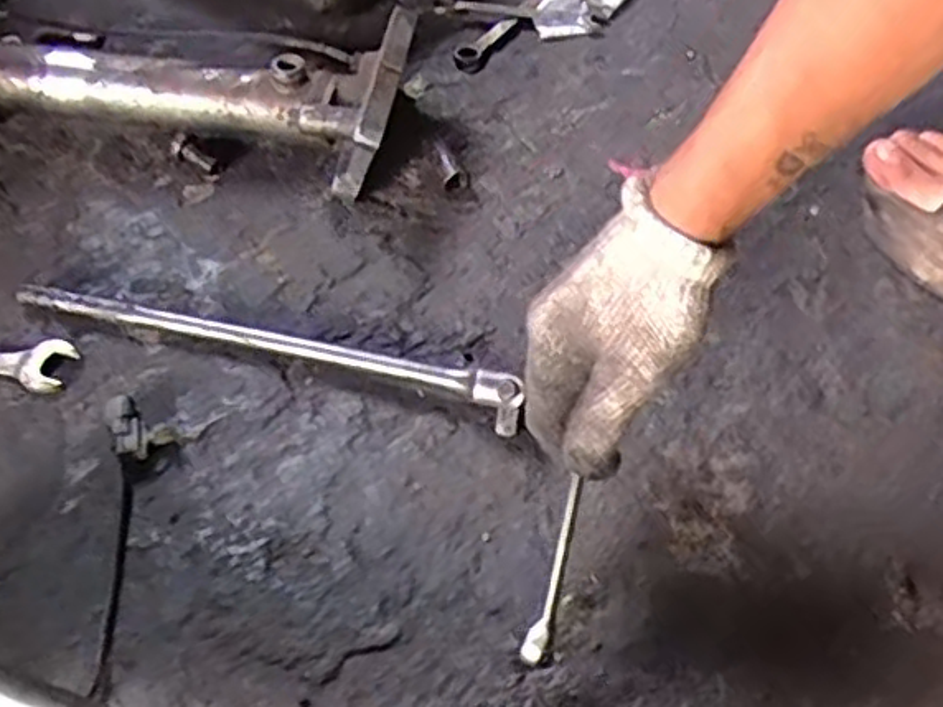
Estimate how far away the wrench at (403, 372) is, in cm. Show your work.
Edge pixels: (22, 287), (520, 425)
Physical span across the line of sight ≈ 33.1 cm
Span in the image = √((520 - 22)² + (425 - 287)²) = 517 px
Focal length ≈ 920 px
Distance = focal length × physical span / span in the image = 920 × 33.1 / 517 = 58.9 cm
